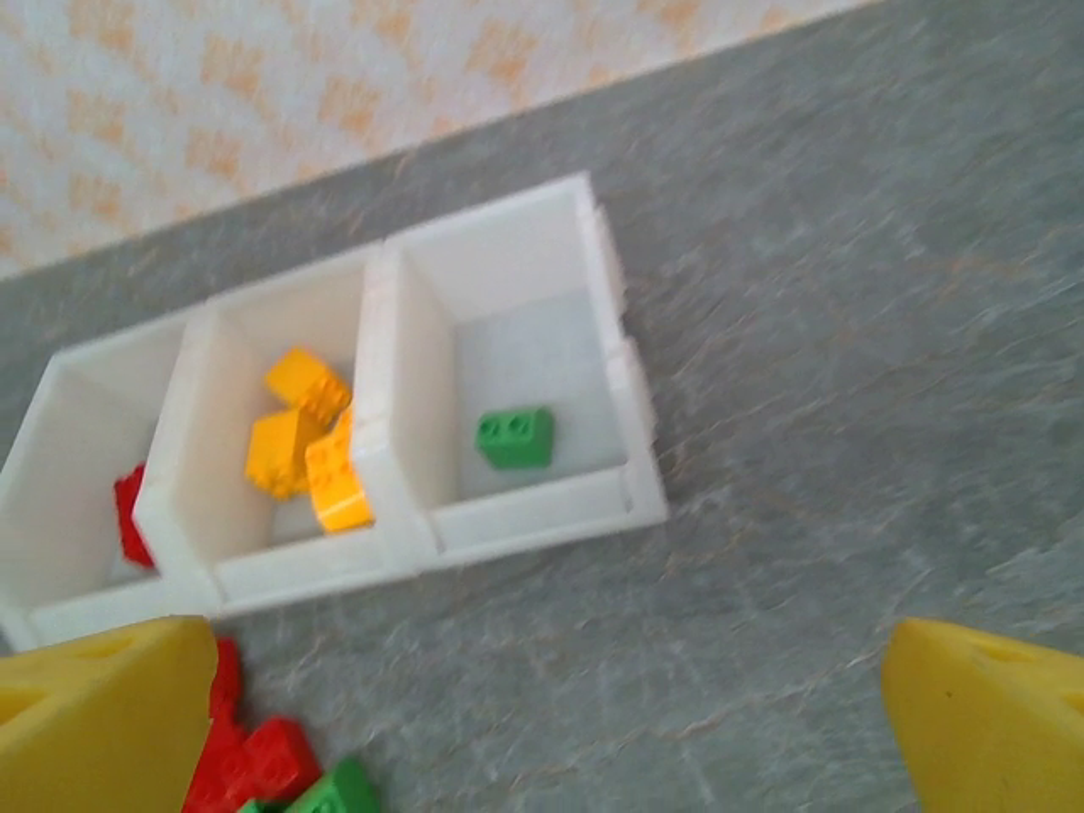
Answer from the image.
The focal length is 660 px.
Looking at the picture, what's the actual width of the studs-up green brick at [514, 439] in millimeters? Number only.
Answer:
40
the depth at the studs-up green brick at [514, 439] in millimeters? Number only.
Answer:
333
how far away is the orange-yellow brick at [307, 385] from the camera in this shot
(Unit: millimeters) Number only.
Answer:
398
